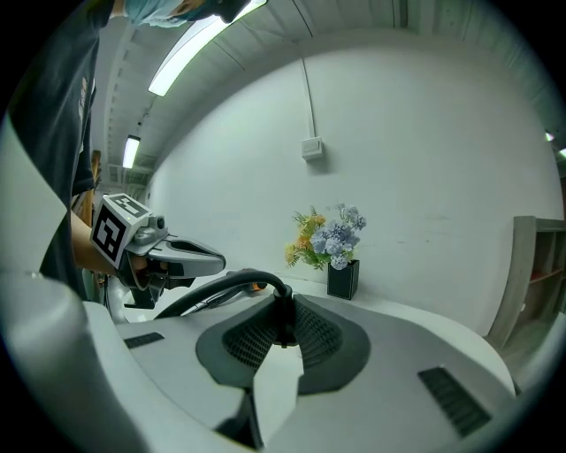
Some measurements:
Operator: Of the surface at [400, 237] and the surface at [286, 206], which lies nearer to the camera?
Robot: the surface at [400, 237]
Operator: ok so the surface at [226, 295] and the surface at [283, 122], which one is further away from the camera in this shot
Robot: the surface at [283, 122]
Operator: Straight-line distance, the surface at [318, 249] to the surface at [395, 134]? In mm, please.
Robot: 596 mm
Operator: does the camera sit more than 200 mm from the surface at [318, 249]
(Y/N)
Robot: Y
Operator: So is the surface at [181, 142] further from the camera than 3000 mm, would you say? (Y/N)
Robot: N
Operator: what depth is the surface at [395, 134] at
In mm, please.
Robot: 403 mm
